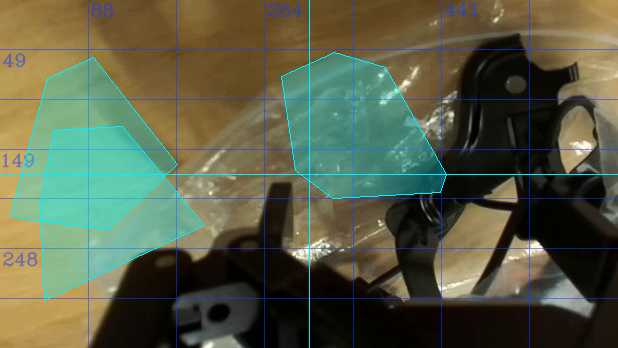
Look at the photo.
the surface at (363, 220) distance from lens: 23 cm
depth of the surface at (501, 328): 9 cm
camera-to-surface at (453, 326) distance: 9 cm
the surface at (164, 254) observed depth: 11 cm
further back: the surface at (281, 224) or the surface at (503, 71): The surface at (503, 71)
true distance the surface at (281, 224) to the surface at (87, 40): 8 cm
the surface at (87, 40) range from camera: 14 cm
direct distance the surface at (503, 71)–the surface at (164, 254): 13 cm
